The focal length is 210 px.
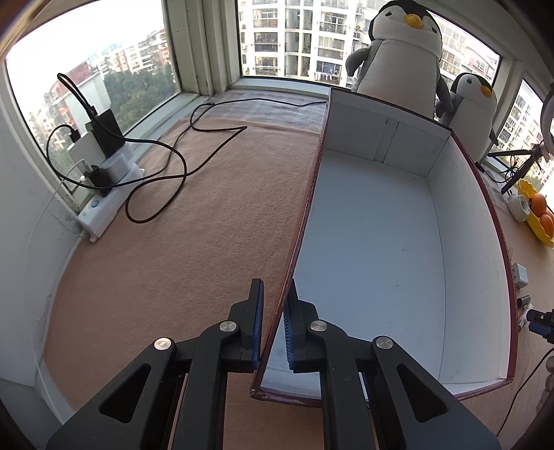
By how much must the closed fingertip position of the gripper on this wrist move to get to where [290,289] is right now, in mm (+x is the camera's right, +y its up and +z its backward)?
(9, 5, 27)

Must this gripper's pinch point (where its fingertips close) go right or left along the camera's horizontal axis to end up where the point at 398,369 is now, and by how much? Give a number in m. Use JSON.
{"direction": "right", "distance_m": 0.044}

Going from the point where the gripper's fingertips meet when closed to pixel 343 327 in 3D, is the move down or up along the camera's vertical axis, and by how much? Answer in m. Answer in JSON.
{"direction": "down", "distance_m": 0.054}

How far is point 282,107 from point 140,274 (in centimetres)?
39.7

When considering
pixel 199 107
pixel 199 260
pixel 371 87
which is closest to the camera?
pixel 199 260

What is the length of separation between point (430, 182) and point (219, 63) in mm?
513

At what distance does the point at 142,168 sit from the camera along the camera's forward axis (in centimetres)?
29.2

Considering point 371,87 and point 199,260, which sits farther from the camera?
point 371,87

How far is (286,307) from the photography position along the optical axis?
3.65 inches

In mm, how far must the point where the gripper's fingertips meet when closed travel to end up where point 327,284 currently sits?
84

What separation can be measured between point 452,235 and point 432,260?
40mm

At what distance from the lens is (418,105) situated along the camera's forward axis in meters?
0.265

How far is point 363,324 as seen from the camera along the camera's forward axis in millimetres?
172

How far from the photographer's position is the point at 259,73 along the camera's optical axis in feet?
1.458

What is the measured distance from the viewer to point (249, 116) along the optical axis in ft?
1.214

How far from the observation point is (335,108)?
0.805 feet

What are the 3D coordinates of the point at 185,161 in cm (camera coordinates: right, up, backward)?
(-13.5, 10.5, -29.6)

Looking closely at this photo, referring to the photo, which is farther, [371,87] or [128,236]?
[371,87]

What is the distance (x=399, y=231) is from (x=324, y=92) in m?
0.377

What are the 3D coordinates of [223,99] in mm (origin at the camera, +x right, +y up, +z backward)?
(-119, 305, -422)

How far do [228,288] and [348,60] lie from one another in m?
0.429

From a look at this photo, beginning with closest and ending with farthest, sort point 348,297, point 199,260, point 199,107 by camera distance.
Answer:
1. point 348,297
2. point 199,260
3. point 199,107

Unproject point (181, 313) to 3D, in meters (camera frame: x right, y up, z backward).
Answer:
(-0.089, -0.080, -0.179)

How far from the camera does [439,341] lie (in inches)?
5.99

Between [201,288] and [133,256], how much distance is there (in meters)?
0.100

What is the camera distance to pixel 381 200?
0.251 meters

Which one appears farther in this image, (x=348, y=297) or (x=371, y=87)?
(x=371, y=87)
